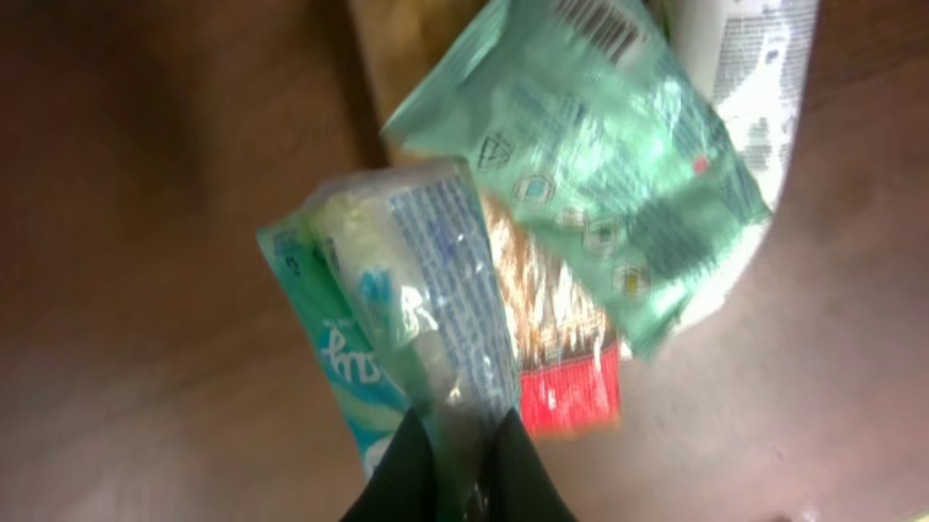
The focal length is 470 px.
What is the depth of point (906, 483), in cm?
34.8
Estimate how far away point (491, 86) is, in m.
0.136
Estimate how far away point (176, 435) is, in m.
0.232
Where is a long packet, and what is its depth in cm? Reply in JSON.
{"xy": [556, 87], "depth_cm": 13.6}
